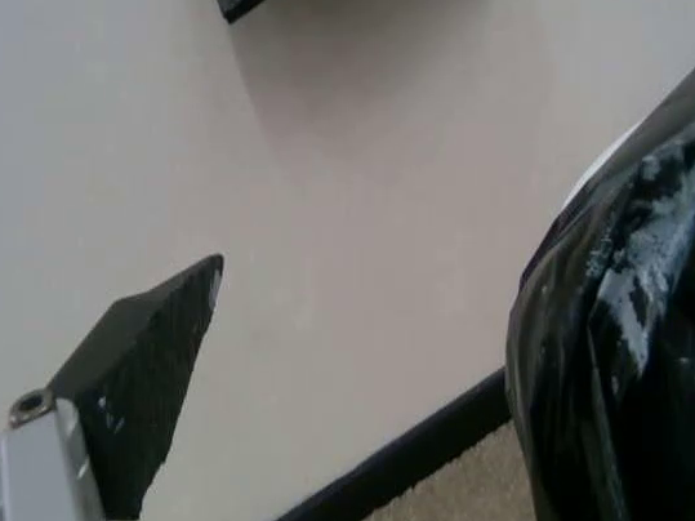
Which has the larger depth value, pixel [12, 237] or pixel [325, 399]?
Pixel [325, 399].

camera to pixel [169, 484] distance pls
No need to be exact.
About 16 inches.

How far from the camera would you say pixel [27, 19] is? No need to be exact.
About 12 inches.

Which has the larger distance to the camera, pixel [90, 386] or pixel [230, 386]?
Pixel [230, 386].

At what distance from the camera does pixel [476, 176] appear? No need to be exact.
About 17 inches.

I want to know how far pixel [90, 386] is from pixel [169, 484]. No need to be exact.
About 15 inches.

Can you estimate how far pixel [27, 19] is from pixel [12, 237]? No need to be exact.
About 5 inches.

